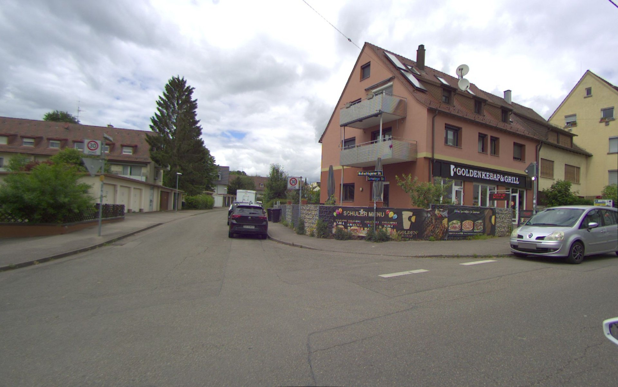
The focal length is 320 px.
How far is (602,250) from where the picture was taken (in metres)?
10.4

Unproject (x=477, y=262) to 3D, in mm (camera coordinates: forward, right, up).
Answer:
(8418, 4413, -1686)

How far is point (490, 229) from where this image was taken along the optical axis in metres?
14.1

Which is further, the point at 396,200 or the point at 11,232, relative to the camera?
the point at 396,200

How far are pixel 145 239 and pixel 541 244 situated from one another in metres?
13.3

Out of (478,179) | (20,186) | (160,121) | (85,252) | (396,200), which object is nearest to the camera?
(85,252)

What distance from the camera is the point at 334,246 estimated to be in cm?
1127

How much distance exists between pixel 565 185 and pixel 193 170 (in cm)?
4264

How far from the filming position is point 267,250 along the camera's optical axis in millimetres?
10067

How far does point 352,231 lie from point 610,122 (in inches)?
1209

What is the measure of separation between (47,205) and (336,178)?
60.7 ft

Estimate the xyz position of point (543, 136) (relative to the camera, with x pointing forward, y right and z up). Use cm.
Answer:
(2653, 1944, 472)

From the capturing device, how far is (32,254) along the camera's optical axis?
27.1 ft

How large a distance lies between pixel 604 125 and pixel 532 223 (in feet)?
95.1

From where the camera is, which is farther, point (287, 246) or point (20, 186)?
point (20, 186)

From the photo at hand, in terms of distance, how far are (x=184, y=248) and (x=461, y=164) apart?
17.9 meters

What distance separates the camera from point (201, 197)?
4678 centimetres

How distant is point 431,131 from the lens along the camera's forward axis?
1897 centimetres

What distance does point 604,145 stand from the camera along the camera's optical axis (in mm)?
29068

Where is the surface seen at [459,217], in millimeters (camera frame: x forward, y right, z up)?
(13156, 6159, -847)

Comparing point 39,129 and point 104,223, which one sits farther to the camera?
point 39,129

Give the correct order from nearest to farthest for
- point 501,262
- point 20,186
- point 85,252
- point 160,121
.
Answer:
point 501,262, point 85,252, point 20,186, point 160,121

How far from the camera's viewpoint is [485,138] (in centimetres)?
2194
